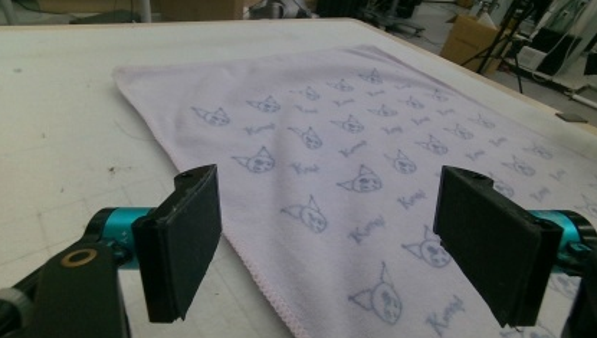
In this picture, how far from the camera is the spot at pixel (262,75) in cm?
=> Estimated at 33.5 cm.
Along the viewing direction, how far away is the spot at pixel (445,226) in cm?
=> That's 9.7 cm.
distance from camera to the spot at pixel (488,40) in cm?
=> The depth is 243.7 cm.
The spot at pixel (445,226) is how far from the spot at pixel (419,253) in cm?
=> About 9.8 cm.
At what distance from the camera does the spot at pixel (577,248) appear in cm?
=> I'd say 6.7 cm.
